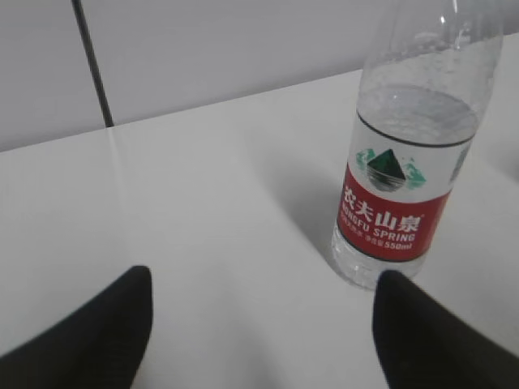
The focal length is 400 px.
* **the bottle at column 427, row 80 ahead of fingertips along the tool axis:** 3.7 in
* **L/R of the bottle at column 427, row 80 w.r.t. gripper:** right
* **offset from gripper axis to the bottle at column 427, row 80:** 3.0 in to the right / 1.9 in up
